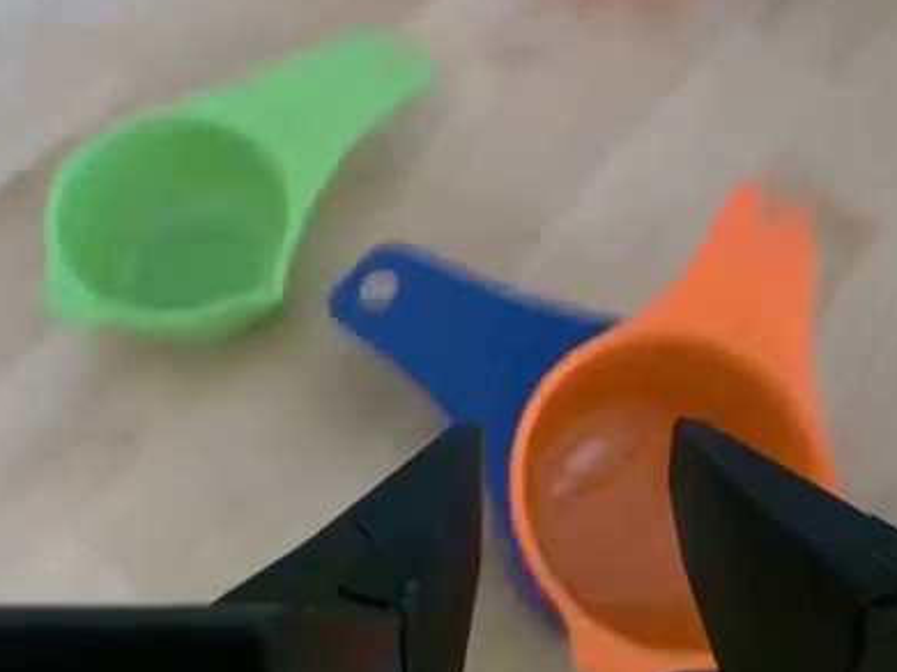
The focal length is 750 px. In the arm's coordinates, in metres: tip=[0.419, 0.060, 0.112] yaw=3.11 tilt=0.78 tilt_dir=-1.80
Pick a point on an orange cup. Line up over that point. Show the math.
Orange cup: at (631, 486)
Going straight down, the gripper lands at: (470, 558)
Error right in the picture ~ 0.041 m
Error up in the picture ~ 0.017 m
Picture right, in the arm's axes = (cos(yaw), sin(yaw)) = (cos(3.11), sin(3.11)) = (-1.000, 0.032)
Picture up, in the arm's axes = (-sin(yaw), cos(yaw)) = (-0.032, -1.000)
Move = error right * picture right + error up * picture up = 0.041 * (-1.000, 0.032) + 0.017 * (-0.032, -1.000) = (-0.042, -0.016) m
Target = tip + move = (0.419, 0.060) + (-0.042, -0.016) = (0.377, 0.044) m
Length of the move = sqrt((-0.042)**2 + (-0.016)**2) = 0.045 m
Lined up before the move (within 0.02 m)? 0.045 >= 0.02, so no
